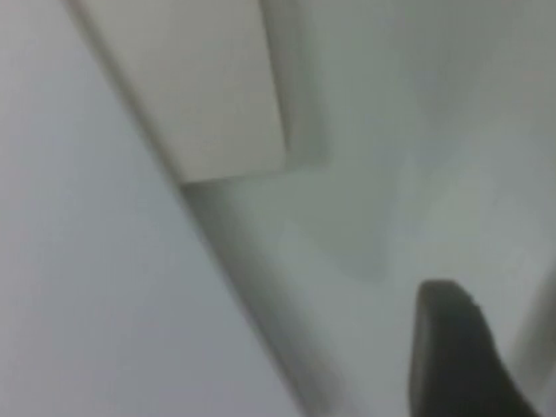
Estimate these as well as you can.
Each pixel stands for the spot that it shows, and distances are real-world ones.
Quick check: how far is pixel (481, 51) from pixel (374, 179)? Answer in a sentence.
The distance is about 2.7 cm.
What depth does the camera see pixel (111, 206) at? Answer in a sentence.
The depth is 14.2 cm.
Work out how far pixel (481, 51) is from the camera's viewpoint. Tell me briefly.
Estimated at 13.0 cm.
